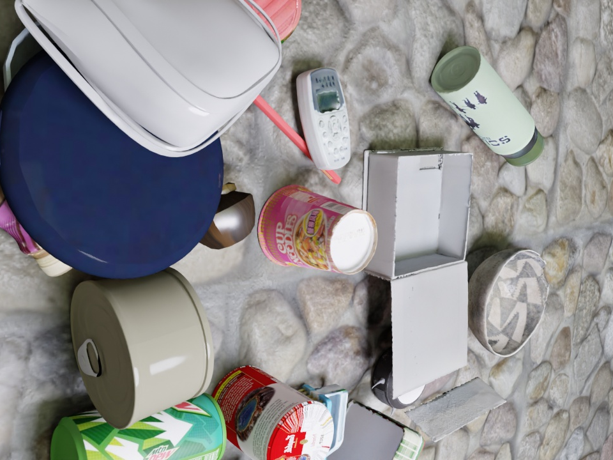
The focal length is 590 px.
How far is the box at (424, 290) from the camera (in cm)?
80.1
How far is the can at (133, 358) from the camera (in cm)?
51.6
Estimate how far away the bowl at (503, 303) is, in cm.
94.9
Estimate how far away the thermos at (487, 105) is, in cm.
86.0
